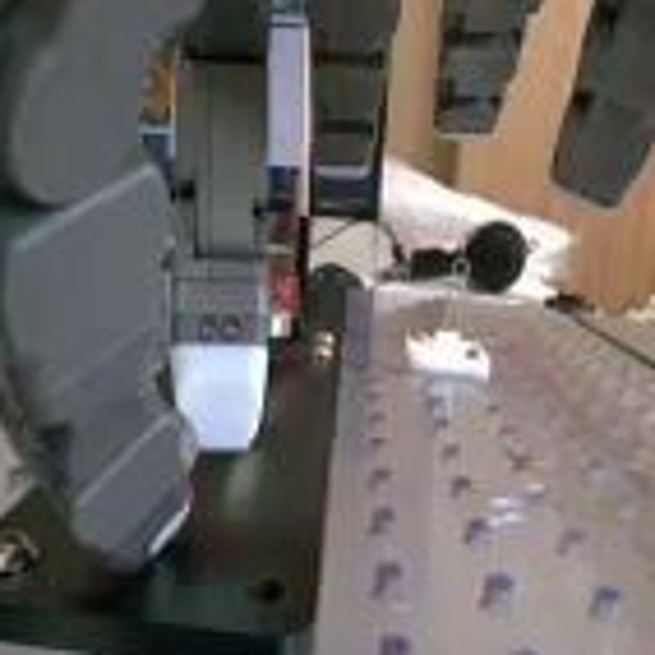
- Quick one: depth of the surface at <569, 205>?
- 274cm.
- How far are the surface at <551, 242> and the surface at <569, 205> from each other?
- 163cm.
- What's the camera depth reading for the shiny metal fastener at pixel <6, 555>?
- 12cm.
